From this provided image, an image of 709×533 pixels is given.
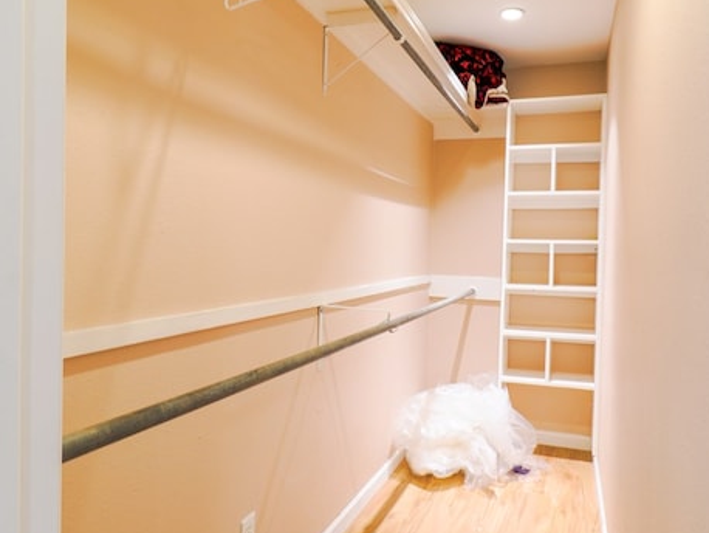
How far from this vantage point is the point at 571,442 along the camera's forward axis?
10.4 ft

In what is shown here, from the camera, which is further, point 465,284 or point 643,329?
point 465,284

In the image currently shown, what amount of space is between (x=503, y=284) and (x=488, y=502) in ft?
4.24

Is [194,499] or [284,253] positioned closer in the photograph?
[194,499]

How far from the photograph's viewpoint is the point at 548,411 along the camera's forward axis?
10.7 ft

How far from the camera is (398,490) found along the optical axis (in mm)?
2655

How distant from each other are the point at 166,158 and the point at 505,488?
237 centimetres

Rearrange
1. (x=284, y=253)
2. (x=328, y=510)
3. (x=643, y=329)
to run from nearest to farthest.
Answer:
(x=643, y=329) < (x=284, y=253) < (x=328, y=510)

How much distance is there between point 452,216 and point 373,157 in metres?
1.13

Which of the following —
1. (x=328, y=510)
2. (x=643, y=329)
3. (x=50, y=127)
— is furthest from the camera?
(x=328, y=510)

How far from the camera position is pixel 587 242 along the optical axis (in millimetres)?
2892

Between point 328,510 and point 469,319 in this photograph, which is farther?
point 469,319

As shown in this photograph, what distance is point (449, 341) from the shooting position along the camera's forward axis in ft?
11.4

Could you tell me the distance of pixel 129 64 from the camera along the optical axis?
117cm

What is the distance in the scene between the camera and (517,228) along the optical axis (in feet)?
10.9

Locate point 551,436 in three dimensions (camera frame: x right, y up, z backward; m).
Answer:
(1.33, -1.14, -3.23)

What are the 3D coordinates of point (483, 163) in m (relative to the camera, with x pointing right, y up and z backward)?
(0.90, 0.71, -3.37)

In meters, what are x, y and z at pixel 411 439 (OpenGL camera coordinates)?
(0.33, -0.99, -2.86)

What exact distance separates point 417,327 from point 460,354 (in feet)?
1.41

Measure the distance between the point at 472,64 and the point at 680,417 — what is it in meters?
2.62

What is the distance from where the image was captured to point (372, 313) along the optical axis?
248 centimetres

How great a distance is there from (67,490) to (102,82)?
837 mm

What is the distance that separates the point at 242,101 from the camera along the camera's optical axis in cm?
153
